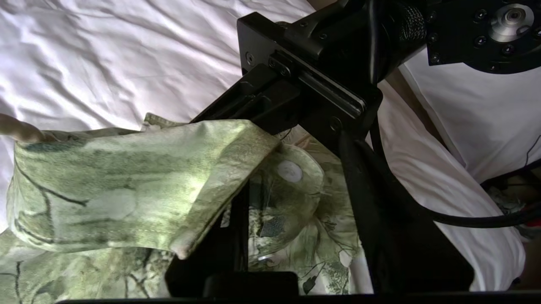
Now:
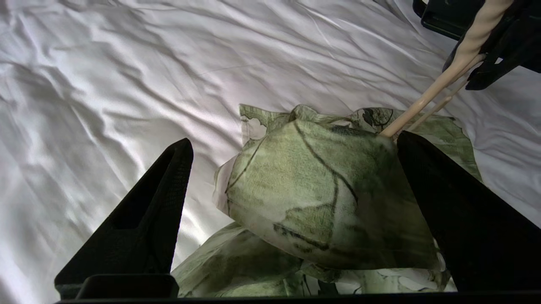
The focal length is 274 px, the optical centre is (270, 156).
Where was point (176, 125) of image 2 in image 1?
[84, 124]
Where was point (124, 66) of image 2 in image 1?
[46, 68]
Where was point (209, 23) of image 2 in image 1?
[141, 32]
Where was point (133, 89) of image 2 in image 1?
[49, 90]
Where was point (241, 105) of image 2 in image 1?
[148, 114]
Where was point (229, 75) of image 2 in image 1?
[145, 83]
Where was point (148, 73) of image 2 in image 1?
[68, 76]
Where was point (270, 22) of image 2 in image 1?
[202, 34]
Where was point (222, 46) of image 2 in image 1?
[146, 55]
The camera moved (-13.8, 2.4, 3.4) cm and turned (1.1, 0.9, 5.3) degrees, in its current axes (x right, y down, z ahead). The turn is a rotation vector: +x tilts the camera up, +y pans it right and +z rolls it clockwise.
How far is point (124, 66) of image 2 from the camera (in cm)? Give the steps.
Match in image 1: (46, 68)
Lens distortion: small
With the camera's turn undone = (46, 68) rotated by (-1.1, -0.9, -5.3) degrees = (33, 94)
Disparity in x = 33 − 124 = -91 px
Pixels from centre = 33 − 270 = -237 px
Depth = (focal length × move right − pixels from centre × move ahead) / disparity = (274 × (-13.8) − (-237) × 3.4) / (-91) = (-3781.2 − (-805.8)) / (-91) = -2975.4 / (-91) = 32.7 cm
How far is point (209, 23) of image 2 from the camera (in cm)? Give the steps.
Match in image 1: (141, 32)
Lens distortion: small
With the camera's turn undone = (141, 32) rotated by (-1.1, -0.9, -5.3) degrees = (126, 50)
Disparity in x = 126 − 209 = -83 px
Pixels from centre = 126 − 270 = -144 px
Depth = (focal length × move right − pixels from centre × move ahead) / disparity = (274 × (-13.8) − (-144) × 3.4) / (-83) = (-3781.2 − (-489.6)) / (-83) = -3291.6 / (-83) = 39.7 cm
